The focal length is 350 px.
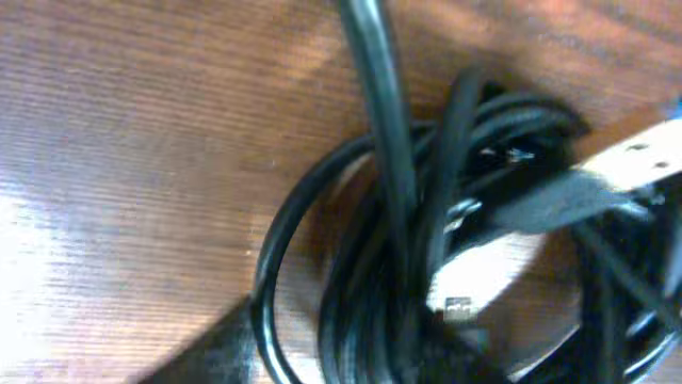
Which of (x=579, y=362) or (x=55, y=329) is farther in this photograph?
(x=579, y=362)

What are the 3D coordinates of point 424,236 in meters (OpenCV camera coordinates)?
(0.020, 0.010, 0.083)

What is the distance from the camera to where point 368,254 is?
91 millimetres

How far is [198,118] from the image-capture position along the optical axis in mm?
84

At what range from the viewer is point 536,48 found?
0.309ft

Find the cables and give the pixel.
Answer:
(426, 256)

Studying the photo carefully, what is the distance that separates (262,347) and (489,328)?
0.259 ft

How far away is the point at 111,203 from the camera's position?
8.6 cm

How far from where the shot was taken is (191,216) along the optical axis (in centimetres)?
9.1

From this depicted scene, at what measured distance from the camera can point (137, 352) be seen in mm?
100

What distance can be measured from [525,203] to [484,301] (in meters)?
0.059

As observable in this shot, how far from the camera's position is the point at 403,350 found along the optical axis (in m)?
0.093

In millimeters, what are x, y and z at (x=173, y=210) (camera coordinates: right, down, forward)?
(-44, 5, 89)

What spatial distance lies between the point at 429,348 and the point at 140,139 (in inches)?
3.25

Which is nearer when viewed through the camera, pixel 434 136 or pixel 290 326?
pixel 434 136

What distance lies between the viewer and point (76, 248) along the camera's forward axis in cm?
8.8

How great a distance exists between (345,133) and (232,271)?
1.95 inches
